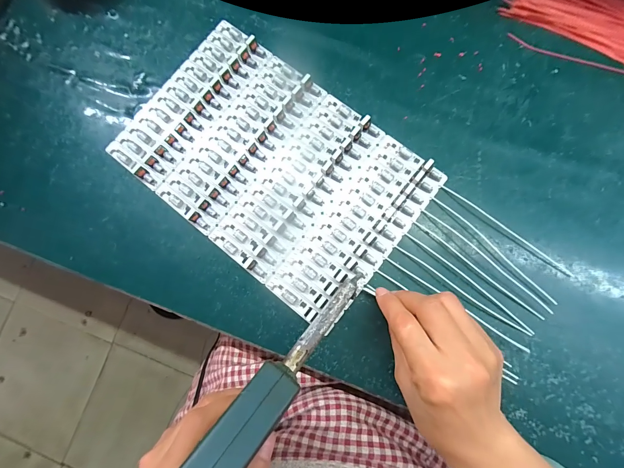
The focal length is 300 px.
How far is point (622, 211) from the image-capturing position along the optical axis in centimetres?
27.8

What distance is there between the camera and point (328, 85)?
0.311 meters

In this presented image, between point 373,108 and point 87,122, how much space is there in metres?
0.301

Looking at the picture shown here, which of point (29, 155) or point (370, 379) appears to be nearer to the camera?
point (370, 379)

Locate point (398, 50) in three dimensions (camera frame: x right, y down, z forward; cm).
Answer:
(9.2, -19.4, 31.6)

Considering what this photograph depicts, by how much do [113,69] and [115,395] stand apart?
108.8 cm

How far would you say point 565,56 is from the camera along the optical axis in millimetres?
306

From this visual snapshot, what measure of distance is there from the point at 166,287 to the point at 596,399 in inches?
15.44

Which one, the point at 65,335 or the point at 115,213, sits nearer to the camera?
the point at 115,213

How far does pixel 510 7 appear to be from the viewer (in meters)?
0.311

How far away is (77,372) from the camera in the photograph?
3.372 ft

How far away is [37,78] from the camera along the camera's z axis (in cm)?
32.4

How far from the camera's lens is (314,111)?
307 millimetres

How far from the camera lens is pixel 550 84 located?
0.989 feet

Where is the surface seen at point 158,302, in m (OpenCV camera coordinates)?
(-0.149, 0.066, 0.289)

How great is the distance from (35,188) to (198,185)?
170 mm

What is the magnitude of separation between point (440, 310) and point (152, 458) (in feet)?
0.719

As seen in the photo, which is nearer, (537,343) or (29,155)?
(537,343)

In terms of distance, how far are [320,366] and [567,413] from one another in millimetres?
211

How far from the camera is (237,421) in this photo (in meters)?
0.162

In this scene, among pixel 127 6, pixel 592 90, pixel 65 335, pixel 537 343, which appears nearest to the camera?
pixel 537 343

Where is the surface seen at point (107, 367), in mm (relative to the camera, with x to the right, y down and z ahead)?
(-675, 441, 987)

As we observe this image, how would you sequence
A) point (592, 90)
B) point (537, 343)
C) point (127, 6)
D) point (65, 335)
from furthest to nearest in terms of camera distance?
point (65, 335), point (127, 6), point (592, 90), point (537, 343)
